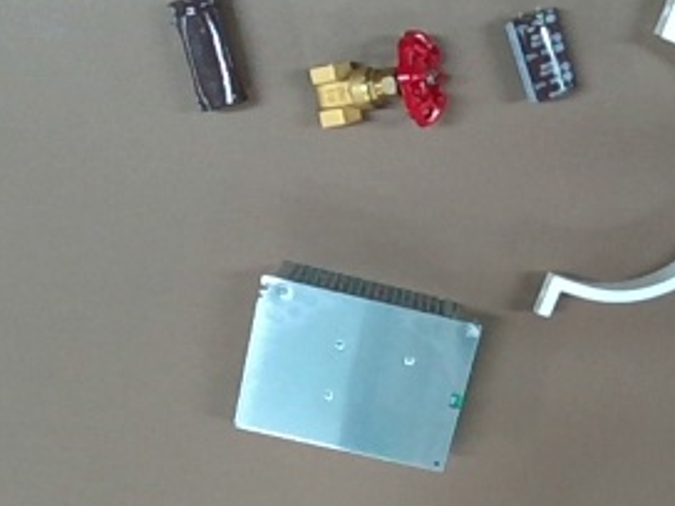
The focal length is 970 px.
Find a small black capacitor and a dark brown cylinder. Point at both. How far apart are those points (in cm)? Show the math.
Small black capacitor: pixel (544, 53), depth ≈ 52.7 cm
Dark brown cylinder: pixel (212, 53), depth ≈ 52.9 cm
Difference across the image ≈ 18.3 cm
Depth difference = 52.9 - 52.7 = 0.2 cm
Straight-line distance = √(difference across the image² + depth difference²) = √(18.3² + 0.2²) = 18.3 cm
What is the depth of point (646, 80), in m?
0.557
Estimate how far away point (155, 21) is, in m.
0.547
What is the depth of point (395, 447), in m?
0.580
